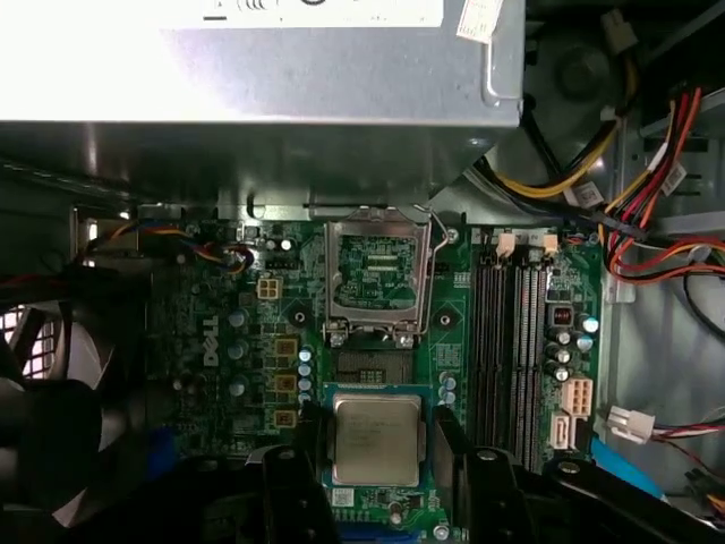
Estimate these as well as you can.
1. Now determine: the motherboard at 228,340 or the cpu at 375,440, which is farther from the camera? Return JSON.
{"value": "motherboard"}
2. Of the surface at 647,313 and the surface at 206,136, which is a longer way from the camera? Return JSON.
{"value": "surface at 647,313"}
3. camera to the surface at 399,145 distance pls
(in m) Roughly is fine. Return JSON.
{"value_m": 0.11}
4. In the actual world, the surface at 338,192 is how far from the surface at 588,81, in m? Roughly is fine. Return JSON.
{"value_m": 0.15}
